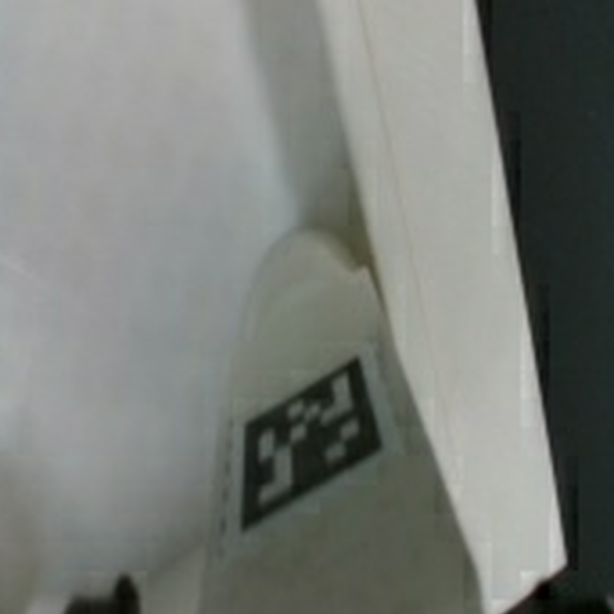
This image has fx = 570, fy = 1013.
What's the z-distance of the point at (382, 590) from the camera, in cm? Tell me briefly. I'd estimate 6.1 centimeters.
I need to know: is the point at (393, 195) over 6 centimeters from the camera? Yes.
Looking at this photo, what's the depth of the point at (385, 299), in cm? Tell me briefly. Depth: 12.2 centimeters.
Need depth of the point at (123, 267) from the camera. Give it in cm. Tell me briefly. It's roughly 14.4 centimeters from the lens.
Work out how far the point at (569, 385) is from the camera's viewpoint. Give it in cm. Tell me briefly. Approximately 16.0 centimeters.
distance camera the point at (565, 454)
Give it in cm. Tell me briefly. 16.4 centimeters from the camera.
